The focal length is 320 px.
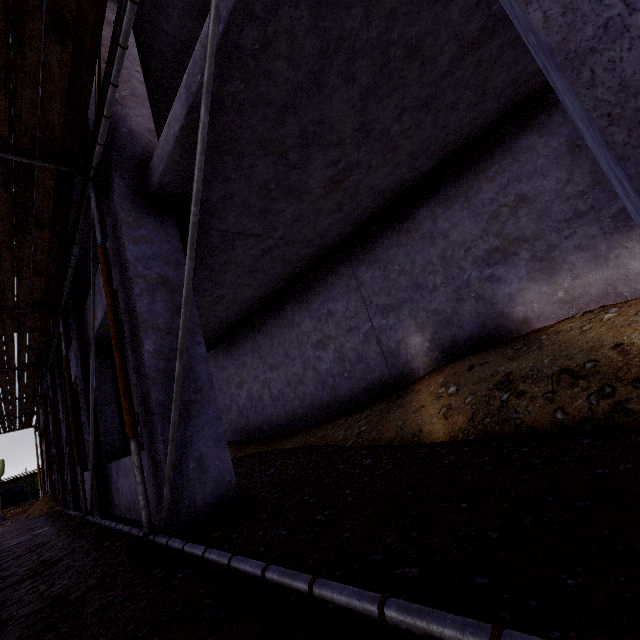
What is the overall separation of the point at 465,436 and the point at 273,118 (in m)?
3.65

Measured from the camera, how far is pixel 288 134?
11.3ft

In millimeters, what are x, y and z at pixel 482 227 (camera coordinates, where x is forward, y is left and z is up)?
(4746, -2410, 1372)

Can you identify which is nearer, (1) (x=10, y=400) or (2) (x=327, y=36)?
(2) (x=327, y=36)

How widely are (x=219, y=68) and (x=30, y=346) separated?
27.5 feet

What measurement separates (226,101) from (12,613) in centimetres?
436

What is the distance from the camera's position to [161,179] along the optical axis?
3.50 m

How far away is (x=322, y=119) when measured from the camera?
3396 mm

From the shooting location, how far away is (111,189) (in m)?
3.71

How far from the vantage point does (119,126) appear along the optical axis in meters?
3.92

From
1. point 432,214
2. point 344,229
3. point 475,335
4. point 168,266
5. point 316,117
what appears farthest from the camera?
point 344,229

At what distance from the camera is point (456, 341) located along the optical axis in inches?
201

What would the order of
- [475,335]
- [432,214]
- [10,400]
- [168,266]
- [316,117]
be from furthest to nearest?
[10,400]
[432,214]
[475,335]
[168,266]
[316,117]

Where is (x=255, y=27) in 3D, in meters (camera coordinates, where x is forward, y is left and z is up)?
(2.41, 0.49, 2.21)

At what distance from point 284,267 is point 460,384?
13.5ft

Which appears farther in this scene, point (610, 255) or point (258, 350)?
point (258, 350)

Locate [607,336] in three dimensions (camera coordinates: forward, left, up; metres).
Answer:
(2.75, -2.47, -0.14)

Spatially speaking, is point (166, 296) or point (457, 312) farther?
point (457, 312)

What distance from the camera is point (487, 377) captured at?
355 centimetres

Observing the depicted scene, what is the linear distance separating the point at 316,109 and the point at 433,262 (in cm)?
305

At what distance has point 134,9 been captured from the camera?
7.79 feet

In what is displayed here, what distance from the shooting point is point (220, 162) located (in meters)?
3.53

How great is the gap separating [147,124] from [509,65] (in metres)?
4.39
